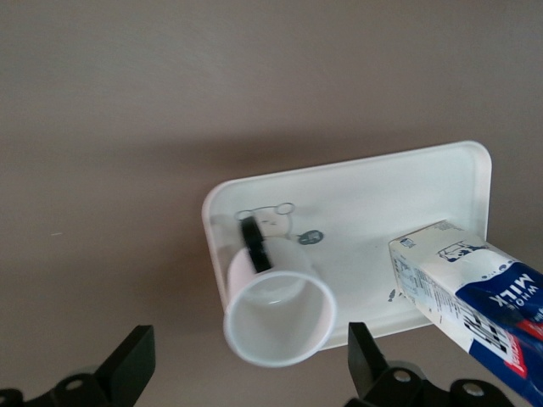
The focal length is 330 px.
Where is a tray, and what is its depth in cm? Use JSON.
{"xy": [344, 209], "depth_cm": 34.7}
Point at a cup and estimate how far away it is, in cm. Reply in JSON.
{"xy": [282, 309], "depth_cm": 36.7}
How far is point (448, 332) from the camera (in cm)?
31.1
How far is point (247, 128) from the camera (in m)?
0.31
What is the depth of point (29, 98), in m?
0.28
